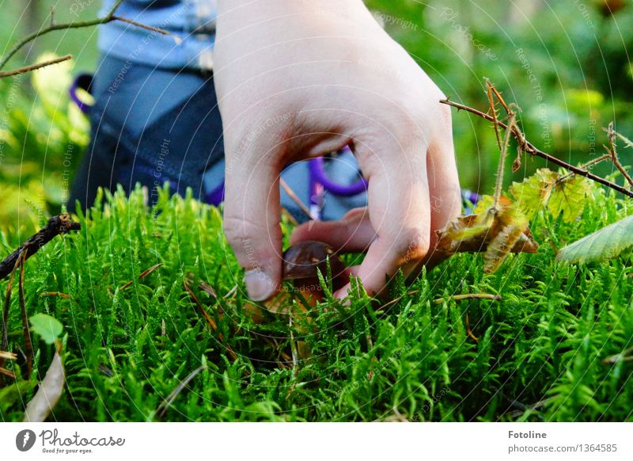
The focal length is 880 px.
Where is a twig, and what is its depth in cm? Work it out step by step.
Pixel: (25, 316)
Edges: (24, 253), (28, 376)
Span in the image = √((28 - 24)² + (376 - 253)²) = 123 px
Real span ≈ 4.5 cm
Depth = focal length · real span / span in the image = 880 · 4.5 / 123 = 32.2 cm
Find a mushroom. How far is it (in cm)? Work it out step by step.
Pixel: (308, 272)
Edges: (268, 310), (333, 249)
Span in the image = √((333 - 268)² + (310 - 249)²) = 89 px
Real span ≈ 3.9 cm
Depth = focal length · real span / span in the image = 880 · 3.9 / 89 = 38.6 cm
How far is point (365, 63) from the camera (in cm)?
37.0
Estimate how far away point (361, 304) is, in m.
0.359
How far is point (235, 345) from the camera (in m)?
0.370
